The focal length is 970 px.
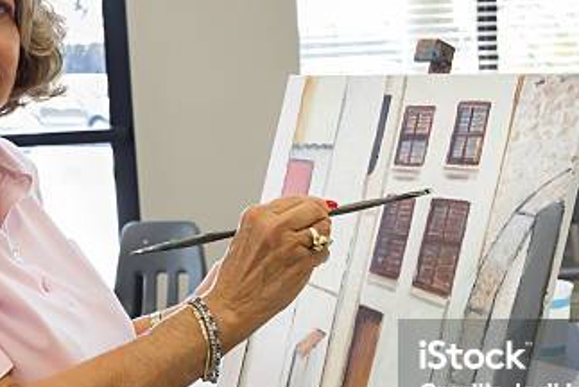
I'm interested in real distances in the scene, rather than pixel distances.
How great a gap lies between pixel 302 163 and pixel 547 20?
3.11 meters

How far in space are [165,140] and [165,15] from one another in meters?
0.49

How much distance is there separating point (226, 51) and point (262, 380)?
2786 mm

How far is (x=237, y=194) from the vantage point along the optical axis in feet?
13.0

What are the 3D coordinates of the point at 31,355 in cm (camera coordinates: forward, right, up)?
(90, -24, -15)

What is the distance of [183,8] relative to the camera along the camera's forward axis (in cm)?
388

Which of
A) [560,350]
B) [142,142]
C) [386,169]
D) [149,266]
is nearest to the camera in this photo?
[386,169]

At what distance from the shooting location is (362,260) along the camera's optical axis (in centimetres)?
116

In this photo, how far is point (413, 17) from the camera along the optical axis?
4.15 metres

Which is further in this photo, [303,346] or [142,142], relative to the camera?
[142,142]

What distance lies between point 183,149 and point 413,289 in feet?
9.67

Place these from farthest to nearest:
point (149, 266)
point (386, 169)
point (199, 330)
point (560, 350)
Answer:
point (149, 266) > point (560, 350) > point (386, 169) > point (199, 330)

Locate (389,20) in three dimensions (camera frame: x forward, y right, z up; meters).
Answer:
(4.15, 0.43, 0.73)

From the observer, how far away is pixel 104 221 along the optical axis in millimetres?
4098

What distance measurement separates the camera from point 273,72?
3.96 metres

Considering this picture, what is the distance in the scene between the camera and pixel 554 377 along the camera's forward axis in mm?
1873

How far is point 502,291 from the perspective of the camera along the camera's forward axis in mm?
954

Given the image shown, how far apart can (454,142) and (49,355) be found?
490mm

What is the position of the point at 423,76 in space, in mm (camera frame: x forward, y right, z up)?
(1164, 161, 140)

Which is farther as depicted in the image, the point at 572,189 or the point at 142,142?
the point at 142,142

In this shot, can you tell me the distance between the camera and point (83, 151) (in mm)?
4041

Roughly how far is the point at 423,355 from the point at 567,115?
0.96 feet

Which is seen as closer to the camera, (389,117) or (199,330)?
(199,330)
